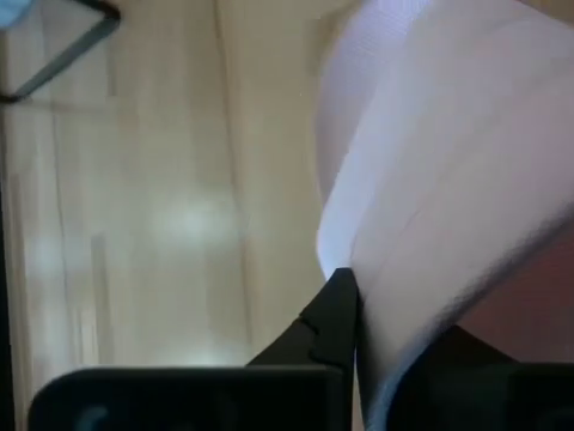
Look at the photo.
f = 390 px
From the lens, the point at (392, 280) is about 7.9 cm away.
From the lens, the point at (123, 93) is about 28.0 cm away.
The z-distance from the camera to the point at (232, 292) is 22.4 cm.
